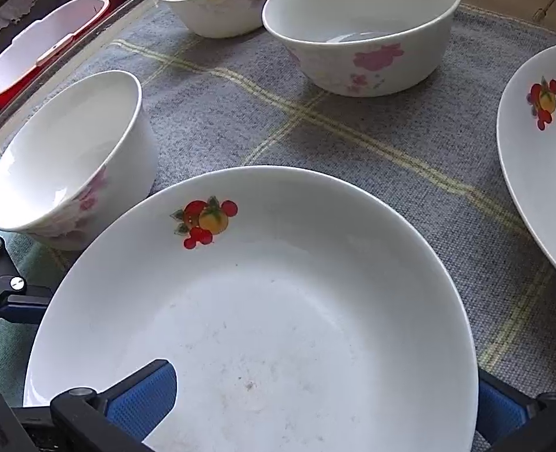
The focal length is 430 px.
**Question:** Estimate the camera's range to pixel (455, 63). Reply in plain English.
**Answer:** Looks like 9.2 inches.

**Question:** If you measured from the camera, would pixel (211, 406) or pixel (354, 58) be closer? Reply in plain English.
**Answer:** It looks like pixel (211, 406) is nearer.

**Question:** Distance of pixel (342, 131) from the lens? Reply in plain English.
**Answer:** About 8.9 inches.

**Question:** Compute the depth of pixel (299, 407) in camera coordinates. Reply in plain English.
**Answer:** About 5.9 inches from the camera.

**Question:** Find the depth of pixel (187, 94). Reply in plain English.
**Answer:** Around 11.1 inches.

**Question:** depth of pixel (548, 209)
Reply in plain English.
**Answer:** Around 5.9 inches.

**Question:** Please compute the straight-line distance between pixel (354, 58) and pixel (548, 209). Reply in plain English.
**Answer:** Somewhere around 4.3 inches.

